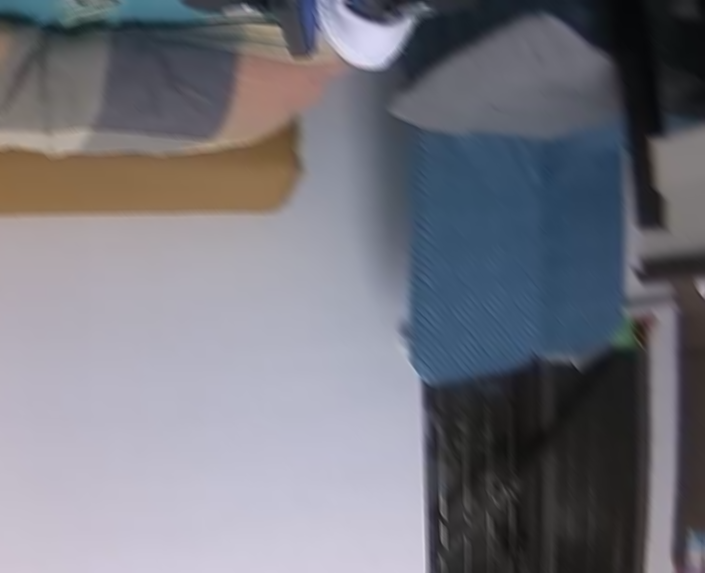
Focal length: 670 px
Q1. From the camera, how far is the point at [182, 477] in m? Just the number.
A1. 1.21

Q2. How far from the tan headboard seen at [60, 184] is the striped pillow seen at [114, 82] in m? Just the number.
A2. 0.34

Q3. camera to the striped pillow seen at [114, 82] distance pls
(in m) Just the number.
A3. 0.74

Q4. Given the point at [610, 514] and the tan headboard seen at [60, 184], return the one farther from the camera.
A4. point at [610, 514]

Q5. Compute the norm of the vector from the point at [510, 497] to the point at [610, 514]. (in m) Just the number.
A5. 0.45

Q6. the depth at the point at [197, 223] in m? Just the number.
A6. 1.23

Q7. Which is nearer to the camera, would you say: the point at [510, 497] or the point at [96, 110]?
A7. point at [96, 110]

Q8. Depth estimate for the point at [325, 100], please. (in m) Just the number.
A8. 1.35

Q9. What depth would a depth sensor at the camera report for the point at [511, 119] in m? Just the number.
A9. 1.16

